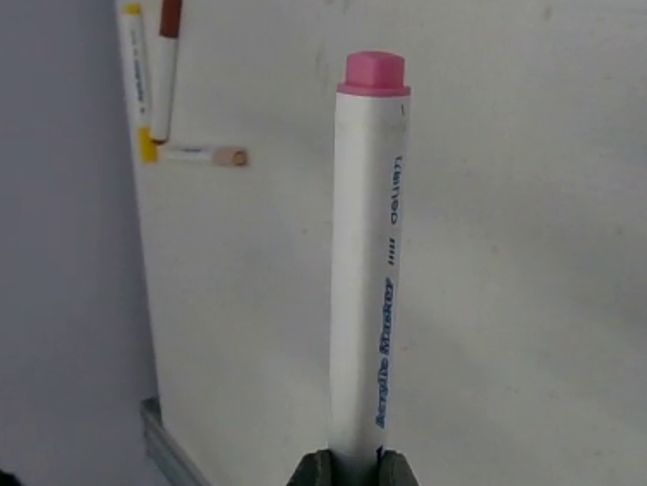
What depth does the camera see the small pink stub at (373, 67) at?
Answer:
About 102 millimetres
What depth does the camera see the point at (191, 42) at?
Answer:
About 489 millimetres
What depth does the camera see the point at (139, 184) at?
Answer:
About 645 millimetres
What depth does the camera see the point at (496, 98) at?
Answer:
About 271 millimetres
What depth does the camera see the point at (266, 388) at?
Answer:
About 513 millimetres
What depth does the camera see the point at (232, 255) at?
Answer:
About 510 millimetres
